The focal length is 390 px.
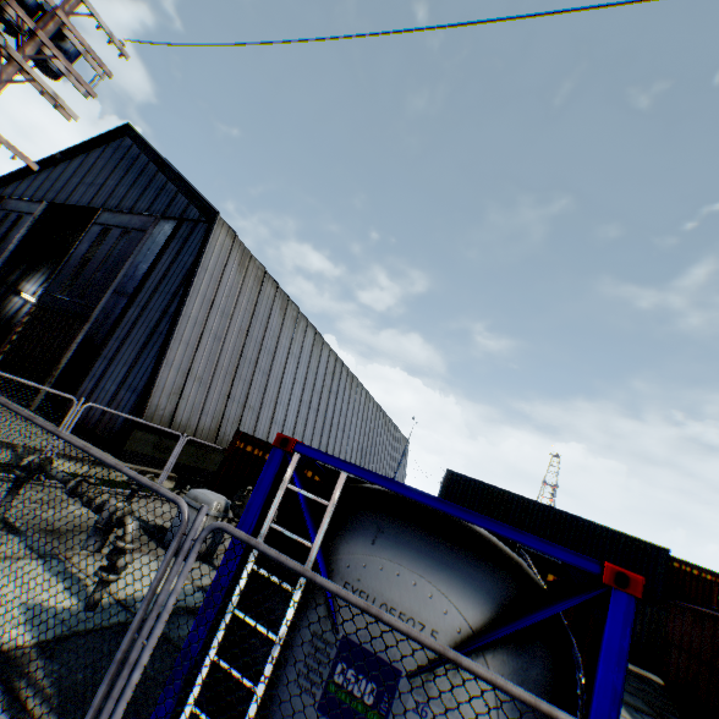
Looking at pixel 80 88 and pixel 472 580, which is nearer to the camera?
pixel 472 580

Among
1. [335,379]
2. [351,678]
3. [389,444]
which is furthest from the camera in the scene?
[389,444]

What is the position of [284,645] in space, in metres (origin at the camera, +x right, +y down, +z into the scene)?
(-0.59, 2.22, 3.07)

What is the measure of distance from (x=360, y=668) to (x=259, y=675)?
848 millimetres

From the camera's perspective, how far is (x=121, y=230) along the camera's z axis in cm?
1966

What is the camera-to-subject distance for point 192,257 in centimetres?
1744

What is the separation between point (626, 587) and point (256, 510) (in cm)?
282

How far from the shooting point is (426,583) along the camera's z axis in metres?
3.01

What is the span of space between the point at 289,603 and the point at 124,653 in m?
1.29

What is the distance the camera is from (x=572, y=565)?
2.72m

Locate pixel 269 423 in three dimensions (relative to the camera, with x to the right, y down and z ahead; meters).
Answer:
(-5.20, 3.67, 22.33)

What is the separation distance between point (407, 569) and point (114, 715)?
2361 mm

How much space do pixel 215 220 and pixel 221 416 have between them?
8.99 metres

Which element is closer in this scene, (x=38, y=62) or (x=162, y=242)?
(x=38, y=62)

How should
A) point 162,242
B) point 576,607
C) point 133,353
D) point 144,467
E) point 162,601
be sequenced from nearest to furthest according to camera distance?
point 162,601 → point 576,607 → point 144,467 → point 133,353 → point 162,242

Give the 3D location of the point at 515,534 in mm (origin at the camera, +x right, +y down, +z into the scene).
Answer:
(1127, 1276, 2889)

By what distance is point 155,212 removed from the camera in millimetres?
19751

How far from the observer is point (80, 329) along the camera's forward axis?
17439 millimetres

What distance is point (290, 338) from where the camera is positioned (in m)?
24.3

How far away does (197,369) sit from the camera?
1674cm

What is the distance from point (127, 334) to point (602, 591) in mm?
18400

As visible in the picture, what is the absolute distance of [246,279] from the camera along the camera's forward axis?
1982 cm

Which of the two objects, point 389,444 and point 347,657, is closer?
point 347,657
